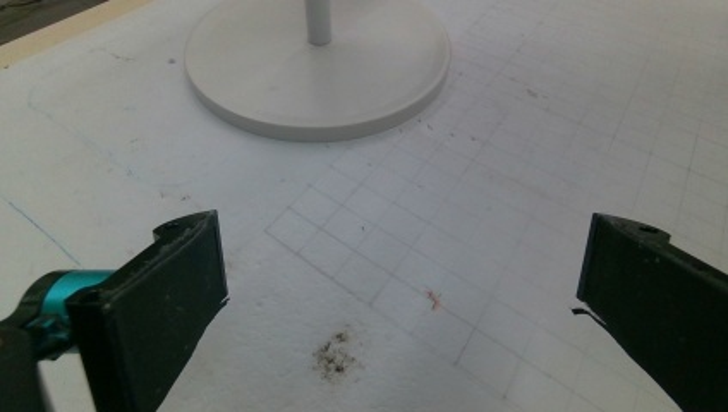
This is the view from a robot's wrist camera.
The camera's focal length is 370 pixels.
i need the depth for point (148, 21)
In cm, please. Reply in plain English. Close to 33.1 centimeters.
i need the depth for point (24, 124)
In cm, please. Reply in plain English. Close to 25.2 centimeters.
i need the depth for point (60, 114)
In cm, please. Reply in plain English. Close to 25.9 centimeters.
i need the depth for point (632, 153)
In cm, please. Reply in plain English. Close to 25.0 centimeters.
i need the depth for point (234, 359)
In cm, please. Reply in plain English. Close to 16.7 centimeters.
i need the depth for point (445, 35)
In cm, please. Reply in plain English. Close to 31.1 centimeters.
